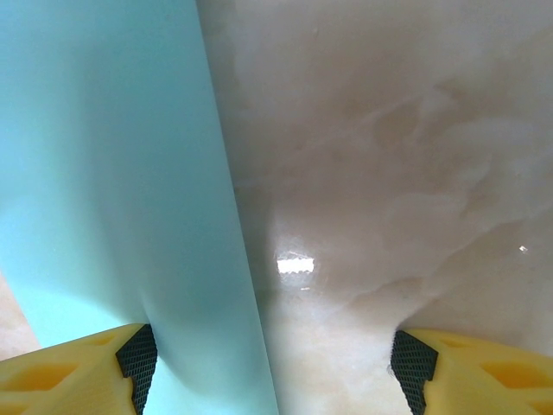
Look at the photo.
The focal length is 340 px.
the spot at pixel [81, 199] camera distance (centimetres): 8.6
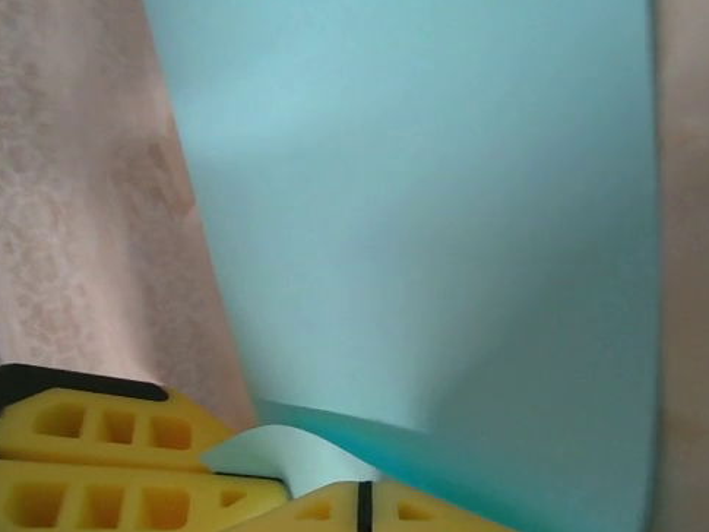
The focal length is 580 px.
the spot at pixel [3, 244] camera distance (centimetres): 39.3
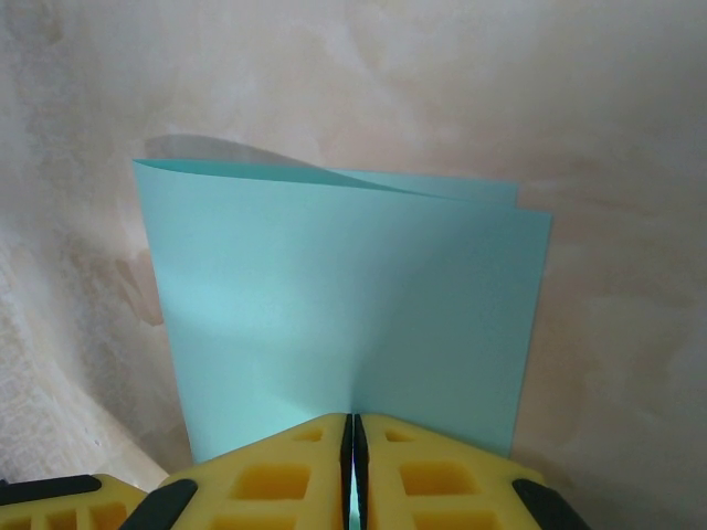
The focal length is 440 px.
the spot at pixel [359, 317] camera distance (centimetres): 8.5
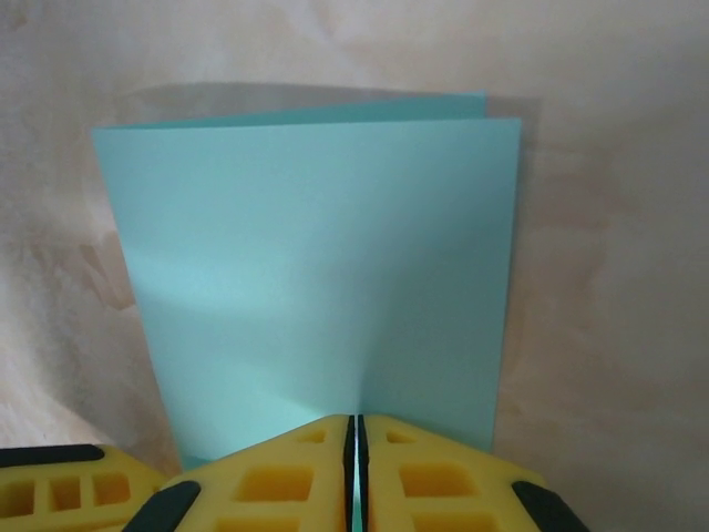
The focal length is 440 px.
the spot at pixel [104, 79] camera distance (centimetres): 11.0
